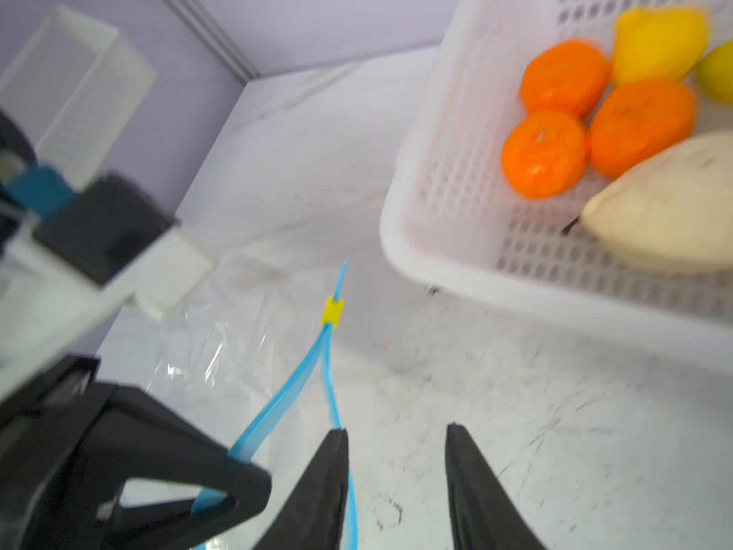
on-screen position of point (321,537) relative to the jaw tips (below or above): below
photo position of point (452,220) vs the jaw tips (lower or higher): higher
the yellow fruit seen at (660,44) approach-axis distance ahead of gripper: 17 centimeters
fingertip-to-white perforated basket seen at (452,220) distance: 15 centimeters
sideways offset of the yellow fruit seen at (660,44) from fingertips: right 18 centimeters
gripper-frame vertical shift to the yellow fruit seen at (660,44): up 12 centimeters
